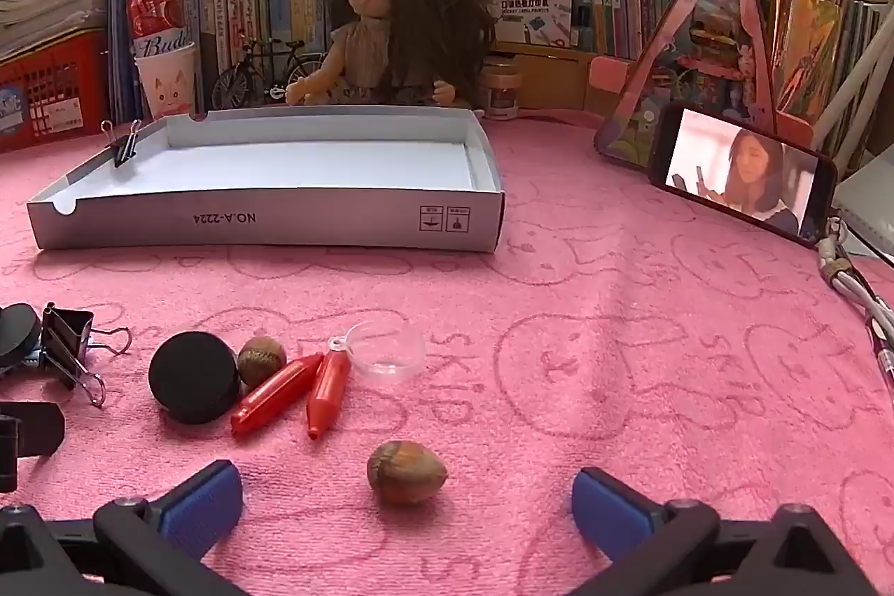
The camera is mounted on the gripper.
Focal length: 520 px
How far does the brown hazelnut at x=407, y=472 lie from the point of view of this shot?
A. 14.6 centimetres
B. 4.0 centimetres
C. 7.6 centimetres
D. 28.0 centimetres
A
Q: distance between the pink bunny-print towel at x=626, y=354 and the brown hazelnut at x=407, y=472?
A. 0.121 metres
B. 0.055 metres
A
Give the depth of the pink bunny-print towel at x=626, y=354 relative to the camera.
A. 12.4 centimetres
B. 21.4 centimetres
B
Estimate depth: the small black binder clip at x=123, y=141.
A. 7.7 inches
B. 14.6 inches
B
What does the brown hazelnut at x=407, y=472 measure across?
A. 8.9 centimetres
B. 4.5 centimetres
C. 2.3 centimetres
C
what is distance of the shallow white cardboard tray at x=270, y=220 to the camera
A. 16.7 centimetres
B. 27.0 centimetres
B
